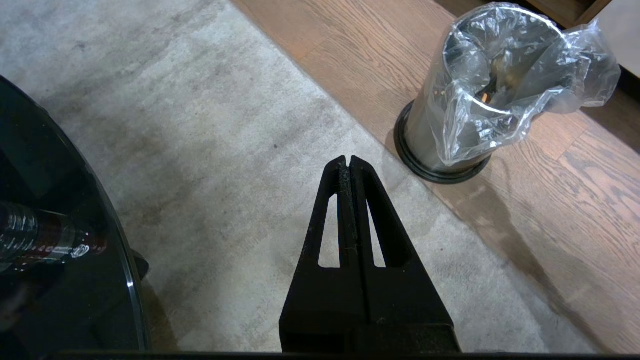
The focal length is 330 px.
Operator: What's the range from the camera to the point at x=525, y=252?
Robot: 28.1 inches
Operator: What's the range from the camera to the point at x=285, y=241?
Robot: 29.0 inches
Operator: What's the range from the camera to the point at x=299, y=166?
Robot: 30.8 inches
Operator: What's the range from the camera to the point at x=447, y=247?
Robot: 28.4 inches
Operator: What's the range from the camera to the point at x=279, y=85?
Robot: 33.3 inches
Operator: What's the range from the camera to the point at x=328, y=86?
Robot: 33.4 inches
